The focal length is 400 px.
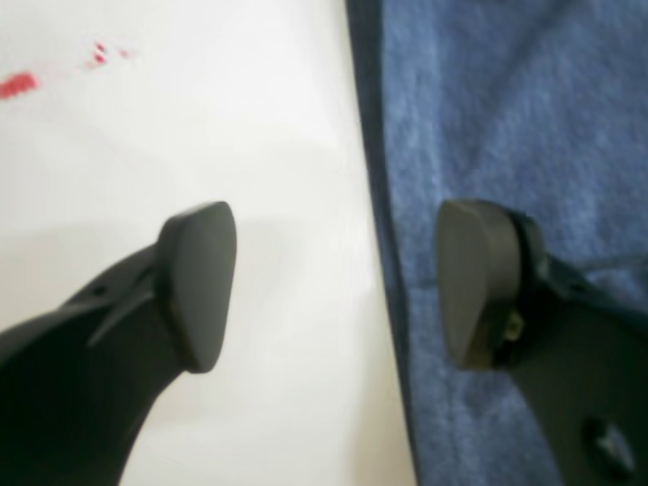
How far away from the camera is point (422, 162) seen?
16.4cm

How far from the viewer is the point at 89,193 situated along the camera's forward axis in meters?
0.185

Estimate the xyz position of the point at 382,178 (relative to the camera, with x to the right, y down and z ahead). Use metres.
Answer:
(0.025, -0.027, 0.169)

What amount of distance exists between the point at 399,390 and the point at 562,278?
12.6 centimetres

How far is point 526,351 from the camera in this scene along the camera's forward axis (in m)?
0.081

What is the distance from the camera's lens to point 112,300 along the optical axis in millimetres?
77

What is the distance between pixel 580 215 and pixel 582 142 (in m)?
0.030

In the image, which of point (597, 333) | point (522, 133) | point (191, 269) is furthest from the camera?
point (522, 133)

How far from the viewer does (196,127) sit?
174 mm

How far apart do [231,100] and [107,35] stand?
0.059m

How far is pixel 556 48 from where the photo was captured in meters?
0.150

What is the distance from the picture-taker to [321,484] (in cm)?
20.2

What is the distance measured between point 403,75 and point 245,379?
0.505ft

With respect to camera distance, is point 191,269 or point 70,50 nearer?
point 191,269

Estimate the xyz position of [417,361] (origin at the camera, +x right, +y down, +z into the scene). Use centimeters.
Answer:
(4.3, 5.4, 17.9)

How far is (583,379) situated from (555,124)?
0.403 feet

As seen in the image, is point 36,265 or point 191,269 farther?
point 36,265

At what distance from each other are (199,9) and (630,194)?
190 millimetres

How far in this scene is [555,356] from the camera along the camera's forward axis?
0.242 feet

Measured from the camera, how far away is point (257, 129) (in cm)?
17.1

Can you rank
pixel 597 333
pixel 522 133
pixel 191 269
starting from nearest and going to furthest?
pixel 597 333, pixel 191 269, pixel 522 133

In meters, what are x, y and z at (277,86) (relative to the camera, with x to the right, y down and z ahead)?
(-0.019, -0.064, 0.167)

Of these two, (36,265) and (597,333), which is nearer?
(597,333)
